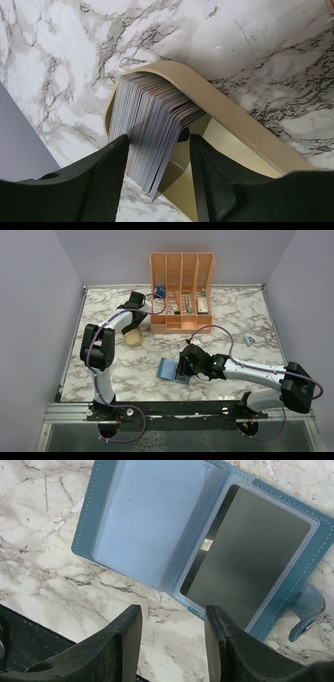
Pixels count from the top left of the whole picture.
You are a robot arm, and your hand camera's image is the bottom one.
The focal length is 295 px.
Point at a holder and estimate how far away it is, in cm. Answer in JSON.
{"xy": [155, 512], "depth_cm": 19.4}
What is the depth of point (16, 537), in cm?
28.3
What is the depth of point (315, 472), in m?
0.17
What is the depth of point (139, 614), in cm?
13.3
